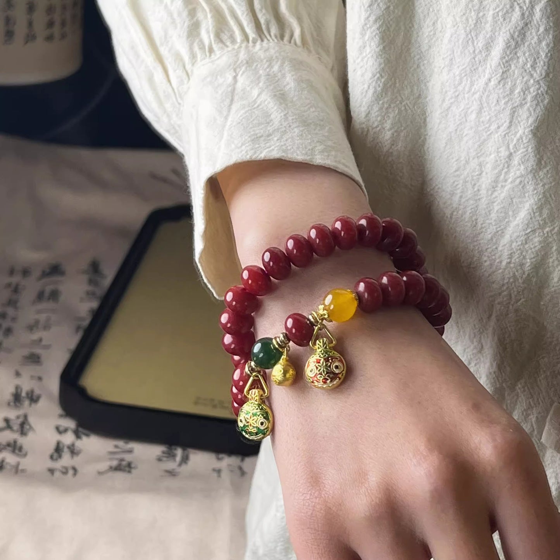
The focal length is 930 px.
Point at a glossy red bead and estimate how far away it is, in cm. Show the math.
Pixel: (412, 287)
Opposite edges: (411, 270), (414, 304)
Size in pixels = √((414 − 411)² + (304 − 270)²) = 34 px
Actual size ≈ 1.1 cm
Distance = focal length × actual size ÷ size in pixels = 930 × 1.1 ÷ 34 = 30.1 cm
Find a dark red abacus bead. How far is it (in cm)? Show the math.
Pixel: (368, 294)
Opposite edges: (364, 278), (372, 311)
Size in pixels = √((372 − 364)² + (311 − 278)²) = 34 px
Actual size ≈ 1.0 cm
Distance = focal length × actual size ÷ size in pixels = 930 × 1.0 ÷ 34 = 27.4 cm
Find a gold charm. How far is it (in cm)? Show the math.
Pixel: (324, 361)
Opposite edges: (321, 321), (327, 388)
Size in pixels = √((327 − 321)² + (388 − 321)²) = 67 px
Actual size ≈ 1.9 cm
Distance = focal length × actual size ÷ size in pixels = 930 × 1.9 ÷ 67 = 26.4 cm
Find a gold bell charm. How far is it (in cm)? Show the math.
Pixel: (283, 371)
Opposite edges: (282, 386), (286, 348)
Size in pixels = √((286 − 282)² + (386 − 348)²) = 38 px
Actual size ≈ 1.1 cm
Distance = focal length × actual size ÷ size in pixels = 930 × 1.1 ÷ 38 = 26.9 cm
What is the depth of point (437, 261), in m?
0.35
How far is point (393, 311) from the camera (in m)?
0.29
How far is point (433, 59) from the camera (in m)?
0.32
